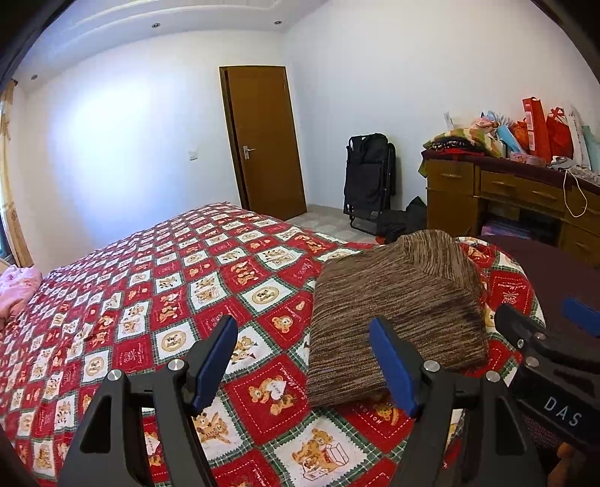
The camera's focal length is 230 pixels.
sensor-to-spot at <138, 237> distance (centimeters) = 110
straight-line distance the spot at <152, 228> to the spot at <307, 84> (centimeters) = 225
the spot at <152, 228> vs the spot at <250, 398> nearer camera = spot at <250, 398>
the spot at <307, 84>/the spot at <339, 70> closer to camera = spot at <339, 70>
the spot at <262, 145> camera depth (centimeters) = 239
